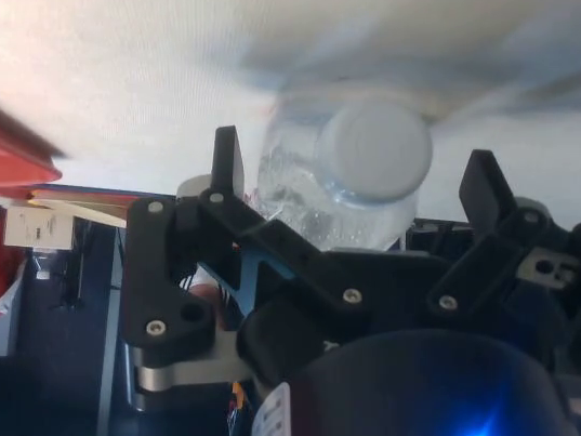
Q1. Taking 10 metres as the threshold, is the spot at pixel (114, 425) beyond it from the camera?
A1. no

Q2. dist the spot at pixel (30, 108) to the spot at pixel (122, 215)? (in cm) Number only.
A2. 104.0

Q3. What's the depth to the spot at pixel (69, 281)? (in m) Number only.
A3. 4.395

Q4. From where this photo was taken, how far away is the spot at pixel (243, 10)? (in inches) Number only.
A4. 6.9

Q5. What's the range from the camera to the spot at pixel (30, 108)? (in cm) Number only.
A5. 32.7

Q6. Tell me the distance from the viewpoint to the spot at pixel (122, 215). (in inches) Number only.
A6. 52.9

